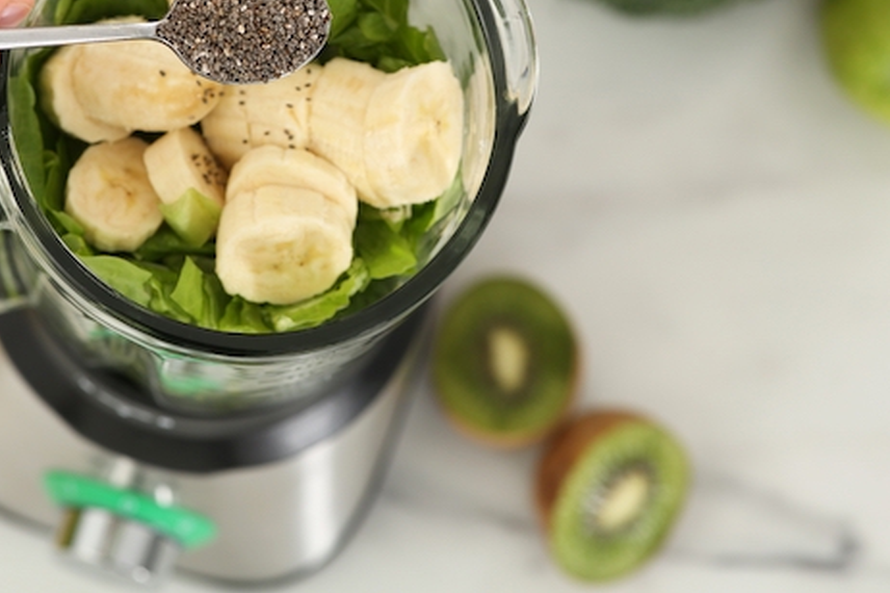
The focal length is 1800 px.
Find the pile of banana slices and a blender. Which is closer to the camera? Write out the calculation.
Pile of banana slices: pixel (247, 153), depth: about 45.4 cm
Blender: pixel (147, 376), depth: about 51.5 cm
Compare the depths: 45.4 < 51.5
Closer to the camera: pile of banana slices
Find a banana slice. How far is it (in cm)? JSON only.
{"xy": [141, 85], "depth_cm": 44.6}
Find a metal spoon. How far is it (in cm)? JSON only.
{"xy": [193, 25], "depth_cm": 43.5}
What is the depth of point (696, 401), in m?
0.651
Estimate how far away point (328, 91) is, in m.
0.455
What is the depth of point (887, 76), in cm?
64.1
